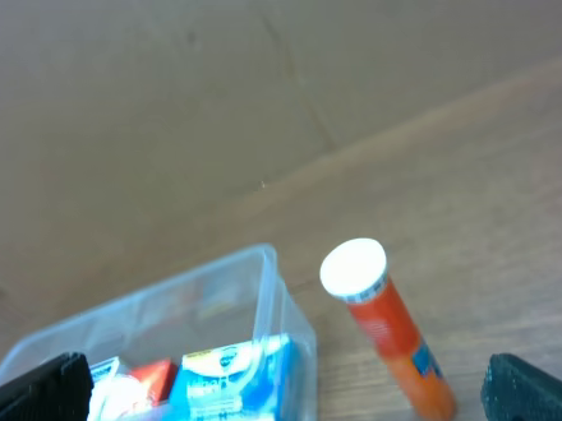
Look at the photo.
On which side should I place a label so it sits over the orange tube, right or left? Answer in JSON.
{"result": "right"}
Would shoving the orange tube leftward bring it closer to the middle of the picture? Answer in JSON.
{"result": "yes"}
